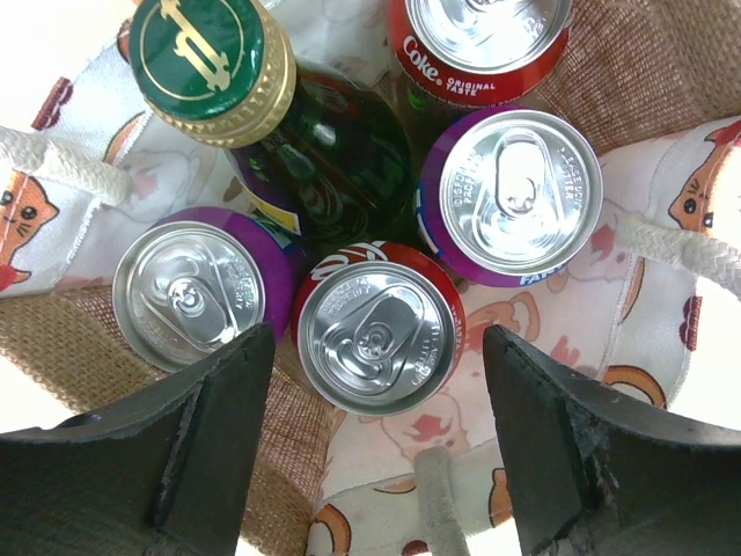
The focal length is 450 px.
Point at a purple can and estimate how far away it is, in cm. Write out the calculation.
Location: (507, 199)
Edges: (442, 260), (574, 129)
Size in pixels = sqrt((574 - 442)^2 + (260 - 129)^2) = 186 px
True size ≈ 6.1 cm
Depth = focal length * true size / size in pixels = 450 * 6.1 / 186 = 14.8 cm
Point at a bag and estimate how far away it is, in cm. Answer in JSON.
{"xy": [650, 46], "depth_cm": 14.4}
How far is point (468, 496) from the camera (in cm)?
13.1
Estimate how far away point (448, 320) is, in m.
0.151
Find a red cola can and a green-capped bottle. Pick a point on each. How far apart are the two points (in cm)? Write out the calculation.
Red cola can: at (376, 321), depth ≈ 15.1 cm
Green-capped bottle: at (317, 150), depth ≈ 13.7 cm
Offset across the image ≈ 5.6 cm
Depth offset = 15.1 - 13.7 = 1.4 cm
Straight-line distance = sqrt(offset across the image^2 + depth offset^2) = sqrt(5.6^2 + 1.4^2) = 5.8 cm
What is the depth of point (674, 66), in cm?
13.7
